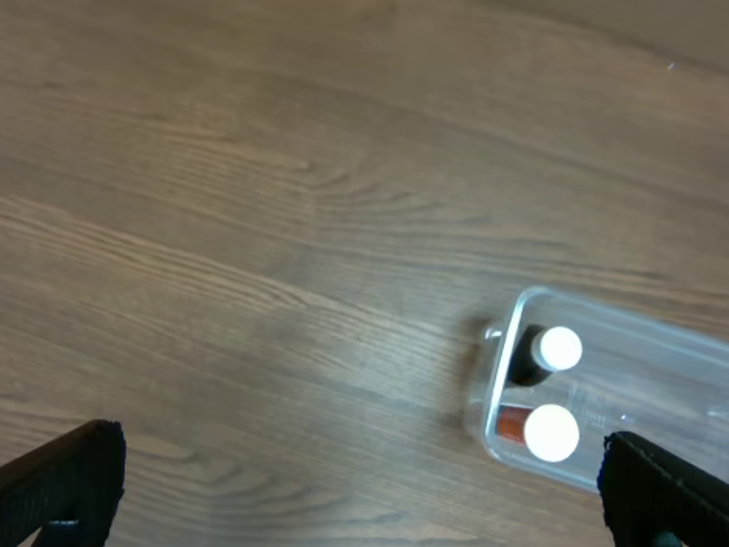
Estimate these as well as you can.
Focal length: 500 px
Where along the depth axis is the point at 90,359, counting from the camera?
430mm

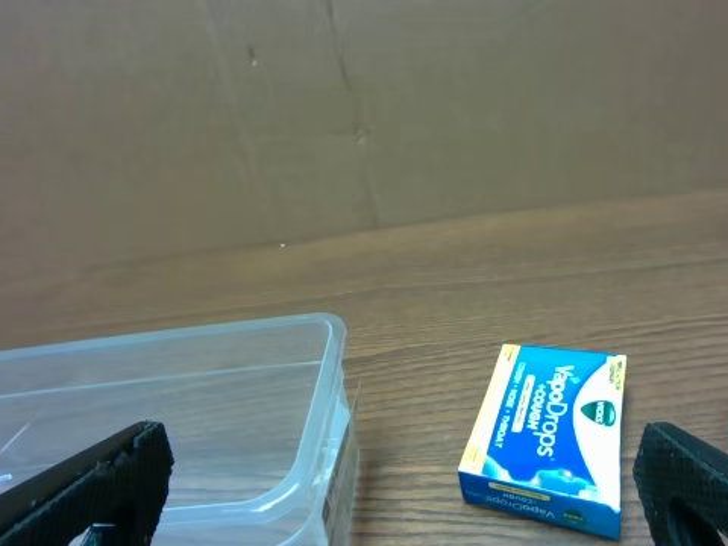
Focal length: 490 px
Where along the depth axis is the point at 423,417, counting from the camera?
338mm

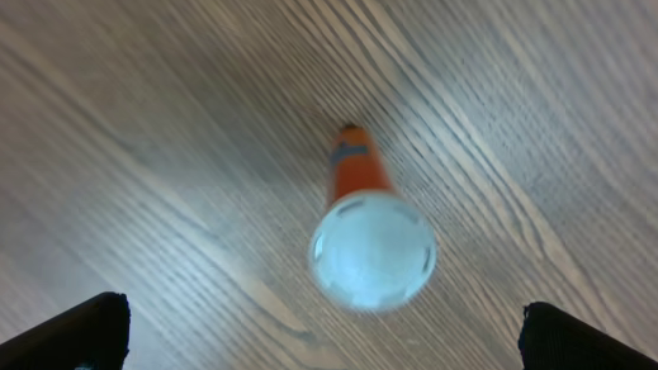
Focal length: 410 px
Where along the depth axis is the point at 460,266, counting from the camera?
259mm

